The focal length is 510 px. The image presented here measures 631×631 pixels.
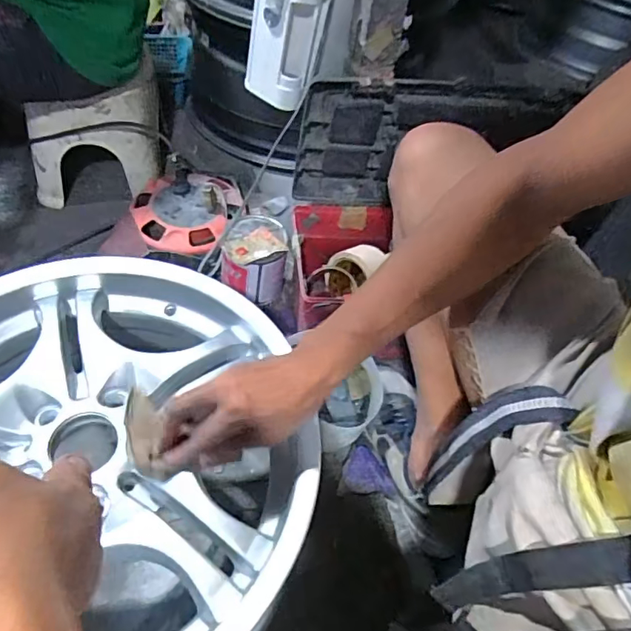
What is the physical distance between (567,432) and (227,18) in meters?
0.824

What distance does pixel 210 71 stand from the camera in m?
0.988

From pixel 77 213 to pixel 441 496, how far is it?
775 millimetres

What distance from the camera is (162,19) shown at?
1.138 meters

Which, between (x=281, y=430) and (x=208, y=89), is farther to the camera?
(x=208, y=89)

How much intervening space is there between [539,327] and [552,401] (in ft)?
0.283

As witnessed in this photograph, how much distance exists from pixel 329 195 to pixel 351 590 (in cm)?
55.3

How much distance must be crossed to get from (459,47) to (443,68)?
0.066m

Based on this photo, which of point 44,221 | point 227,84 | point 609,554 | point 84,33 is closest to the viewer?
point 609,554

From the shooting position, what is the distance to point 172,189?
861 millimetres

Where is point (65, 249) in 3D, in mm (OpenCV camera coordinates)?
(-439, -116, 844)

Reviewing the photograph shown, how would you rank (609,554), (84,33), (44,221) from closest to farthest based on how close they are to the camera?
(609,554) < (84,33) < (44,221)

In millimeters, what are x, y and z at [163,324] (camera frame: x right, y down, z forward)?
(-200, 10, 641)

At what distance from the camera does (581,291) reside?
496 millimetres

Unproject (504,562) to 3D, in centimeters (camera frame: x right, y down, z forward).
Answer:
(12.6, 16.8, 37.2)

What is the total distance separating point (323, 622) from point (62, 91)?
2.556 feet

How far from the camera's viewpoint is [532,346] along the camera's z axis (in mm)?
492

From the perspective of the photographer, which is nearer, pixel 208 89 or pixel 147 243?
pixel 147 243

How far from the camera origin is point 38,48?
0.638 meters

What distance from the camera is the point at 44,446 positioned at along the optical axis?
48.9 centimetres

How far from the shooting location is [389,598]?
1.971 feet

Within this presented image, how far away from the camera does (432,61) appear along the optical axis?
1.355 meters

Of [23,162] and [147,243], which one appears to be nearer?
[147,243]
